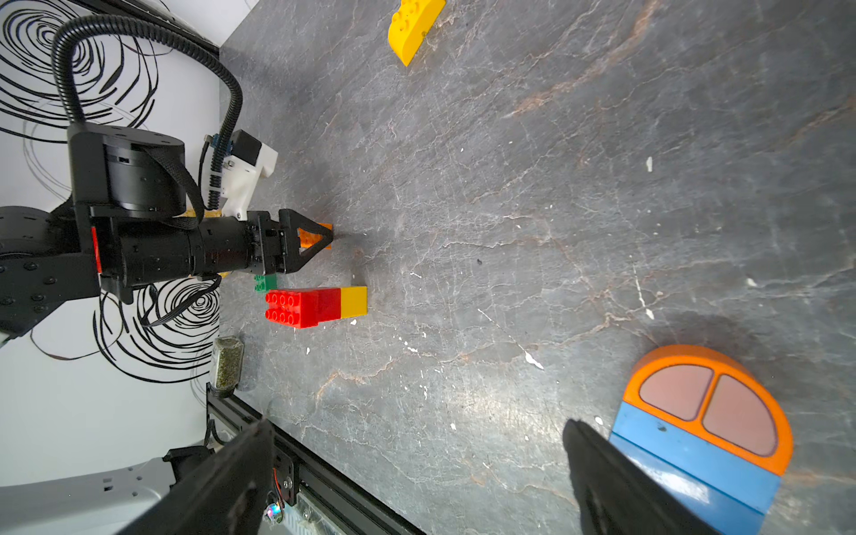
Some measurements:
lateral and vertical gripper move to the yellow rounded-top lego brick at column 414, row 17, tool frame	0.3 inches left, 6.3 inches up
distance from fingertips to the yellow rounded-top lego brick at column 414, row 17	13.3 inches
